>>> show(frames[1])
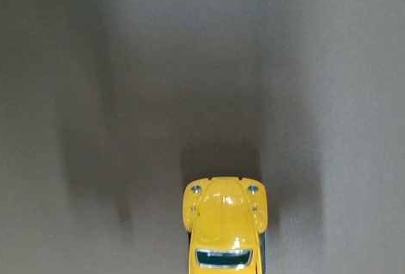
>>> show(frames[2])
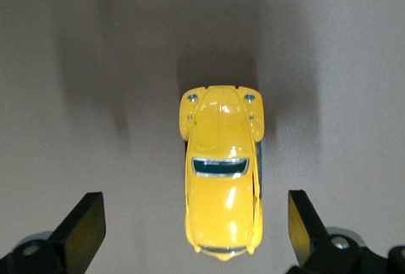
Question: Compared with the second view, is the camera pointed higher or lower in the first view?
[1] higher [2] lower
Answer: 1

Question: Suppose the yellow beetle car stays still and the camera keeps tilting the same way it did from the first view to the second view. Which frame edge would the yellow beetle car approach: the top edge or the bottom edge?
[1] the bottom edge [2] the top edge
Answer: 2

